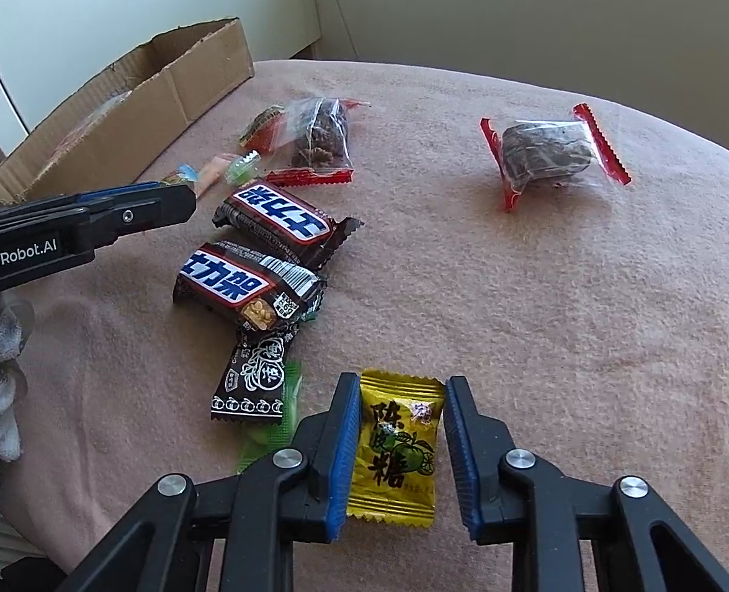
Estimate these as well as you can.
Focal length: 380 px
Range to the surface at x=620, y=349, in centimeters? Return JSON.
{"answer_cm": 12.8}

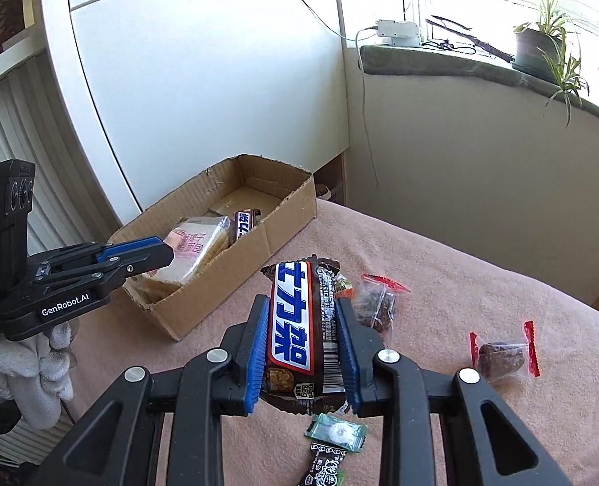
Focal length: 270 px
Range to the surface at x=448, y=94, in centimeters? Return JSON.
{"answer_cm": 49.6}

